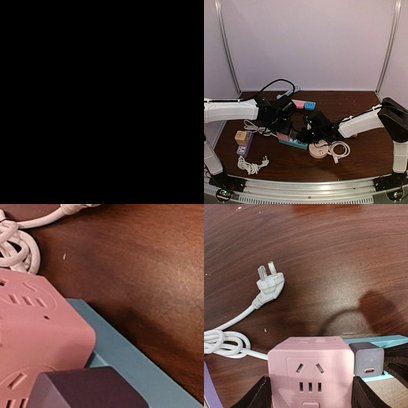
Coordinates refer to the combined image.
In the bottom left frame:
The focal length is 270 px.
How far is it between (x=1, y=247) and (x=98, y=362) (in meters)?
0.171

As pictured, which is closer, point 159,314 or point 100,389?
point 100,389

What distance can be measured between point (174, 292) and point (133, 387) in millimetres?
53

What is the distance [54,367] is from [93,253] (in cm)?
9.4

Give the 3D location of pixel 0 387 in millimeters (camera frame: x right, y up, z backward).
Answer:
(-38, -30, -91)

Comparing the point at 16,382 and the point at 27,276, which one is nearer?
the point at 16,382

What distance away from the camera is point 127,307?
0.149 m

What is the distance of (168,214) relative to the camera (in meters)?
0.135

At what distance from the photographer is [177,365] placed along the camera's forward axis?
0.122m

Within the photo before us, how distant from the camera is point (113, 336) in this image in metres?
0.136

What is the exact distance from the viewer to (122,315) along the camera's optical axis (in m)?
0.151

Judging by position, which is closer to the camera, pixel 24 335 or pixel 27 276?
pixel 24 335

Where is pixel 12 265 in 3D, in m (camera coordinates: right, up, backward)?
(-0.077, 0.035, -0.218)

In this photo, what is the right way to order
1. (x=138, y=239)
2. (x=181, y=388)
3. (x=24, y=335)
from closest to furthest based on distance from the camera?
(x=24, y=335), (x=181, y=388), (x=138, y=239)

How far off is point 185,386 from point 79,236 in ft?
0.409

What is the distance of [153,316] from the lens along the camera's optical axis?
13.6cm

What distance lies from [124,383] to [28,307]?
47mm

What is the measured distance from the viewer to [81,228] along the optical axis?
188 mm

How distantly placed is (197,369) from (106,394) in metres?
0.050

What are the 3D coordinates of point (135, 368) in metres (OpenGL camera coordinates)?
(0.015, -0.028, -0.116)

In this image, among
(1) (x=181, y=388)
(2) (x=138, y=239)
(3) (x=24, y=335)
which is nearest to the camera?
(3) (x=24, y=335)

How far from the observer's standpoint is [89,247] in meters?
0.178

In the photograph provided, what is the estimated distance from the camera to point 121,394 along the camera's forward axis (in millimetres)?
92
